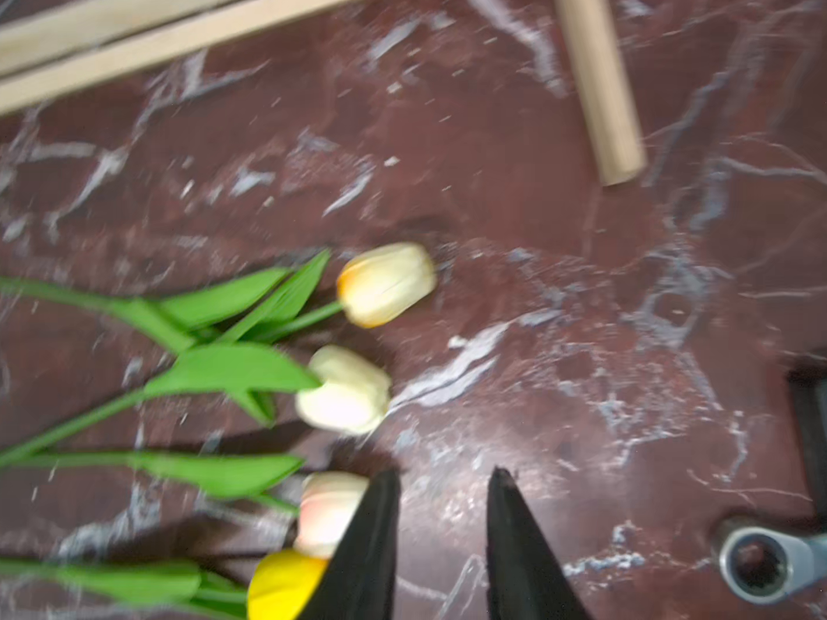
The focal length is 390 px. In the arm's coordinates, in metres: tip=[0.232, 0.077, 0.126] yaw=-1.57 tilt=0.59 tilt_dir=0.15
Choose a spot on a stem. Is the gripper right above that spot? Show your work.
Stem: at (0, 461)
Spot straight below the gripper: (463, 394)
Error right in the picture ≈ -0.279 m
Error up in the picture ≈ -0.045 m
Picture right, in the arm's axes = (cos(yaw), sin(yaw)) = (cos(-1.57), sin(-1.57)) = (0.001, -1.000)
Picture up, in the arm's axes = (-sin(yaw), cos(yaw)) = (1.000, 0.001)
Move = error right × picture right + error up × picture up = -0.279 × (0.001, -1.000) + (-0.045) × (1.000, 0.001) = (-0.045, 0.279) m
New position = tip + move = (0.232, 0.077) + (-0.045, 0.279) = (0.187, 0.356) m
Length of the move = √((-0.045)² + 0.279²) = 0.283 m
Lined up (within 0.02 m)? 0.283 ≥ 0.02, so no
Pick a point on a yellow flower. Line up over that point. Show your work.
Yellow flower: at (388, 276)
Spot straight below the gripper: (463, 394)
Error right in the picture ≈ -0.033 m
Error up in the picture ≈ 0.056 m
Picture right, in the arm's axes = (cos(yaw), sin(yaw)) = (cos(-1.57), sin(-1.57)) = (0.001, -1.000)
Picture up, in the arm's axes = (-sin(yaw), cos(yaw)) = (1.000, 0.001)
Move = error right × picture right + error up × picture up = -0.033 × (0.001, -1.000) + 0.056 × (1.000, 0.001) = (0.056, 0.033) m
New position = tip + move = (0.232, 0.077) + (0.056, 0.033) = (0.288, 0.110) m
Length of the move = √(0.056² + 0.033²) = 0.065 m
Lined up to begin with (within 0.02 m)? 0.065 ≥ 0.02, so no
